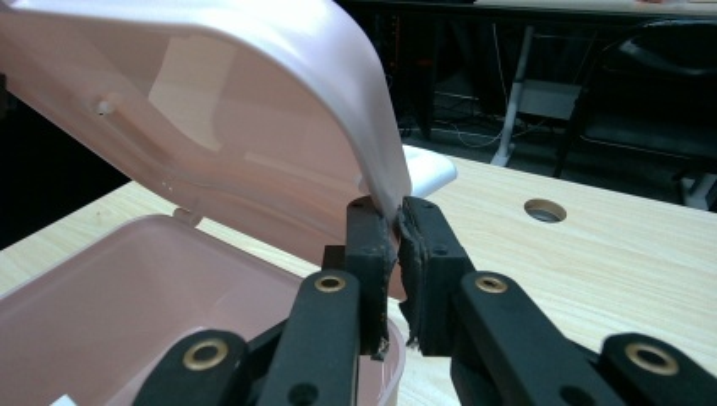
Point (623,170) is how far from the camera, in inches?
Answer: 65.9 in, roughly.
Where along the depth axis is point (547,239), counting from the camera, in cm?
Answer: About 41.9 cm.
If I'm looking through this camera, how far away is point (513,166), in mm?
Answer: Somewhere near 1703 mm.
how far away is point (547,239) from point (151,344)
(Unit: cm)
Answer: About 41.1 cm.
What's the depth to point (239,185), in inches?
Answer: Roughly 8.5 in.
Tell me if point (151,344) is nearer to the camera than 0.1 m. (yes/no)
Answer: No.
